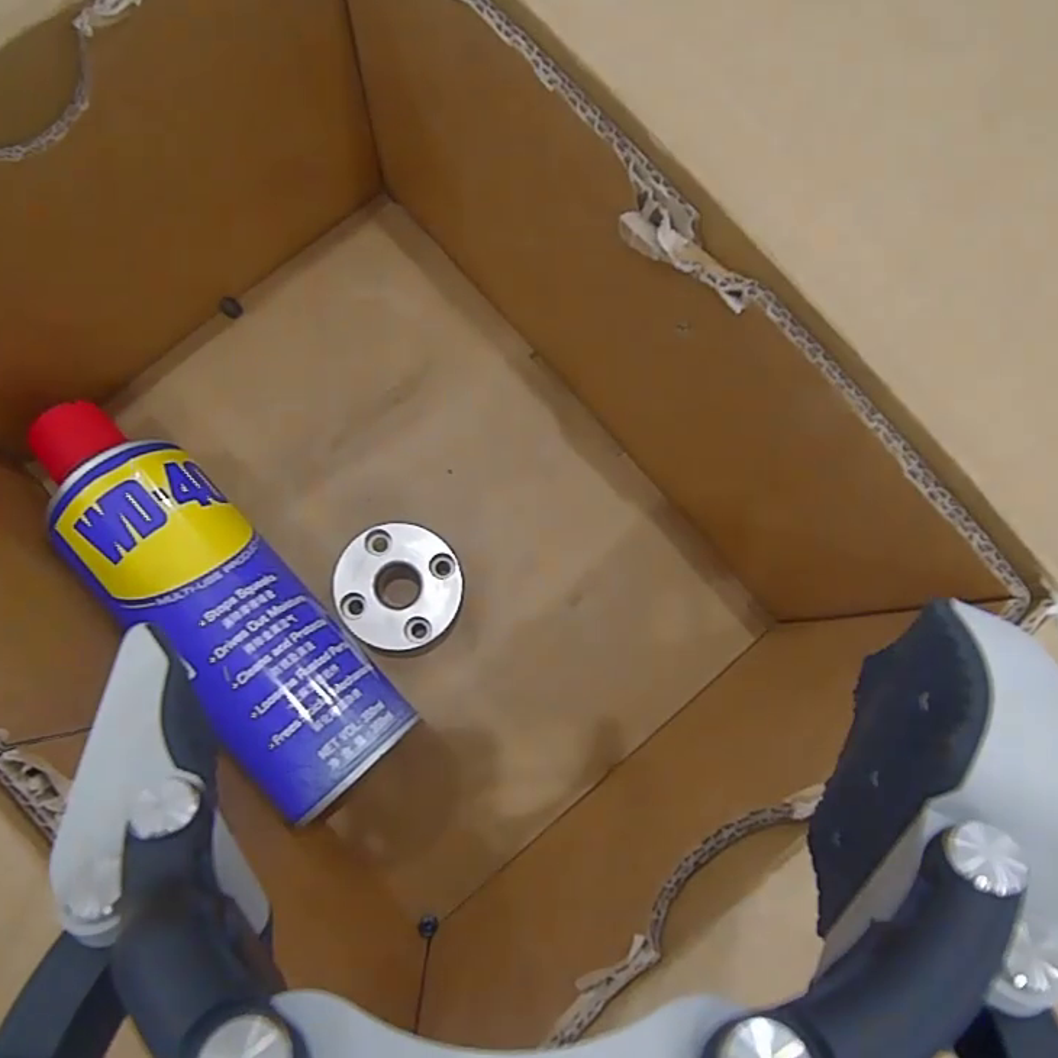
Operator: Suppose a robot must pull the cardboard box at pixel (x=736, y=245), not push it, so it ends up further off-centre in the image. Which side of the cardboard box at pixel (x=736, y=245) should the gripper hold, left or right?
Robot: right
Operator: From the camera's view, is it untrue that the round metal flange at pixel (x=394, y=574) is not to the right of the red cap at pixel (x=73, y=431)?
Robot: yes
Operator: Sweeping the round metal flange closer to the red cap at pixel (x=73, y=431): fingers go on which side of the round metal flange, right or left, in the camera view?
Robot: right
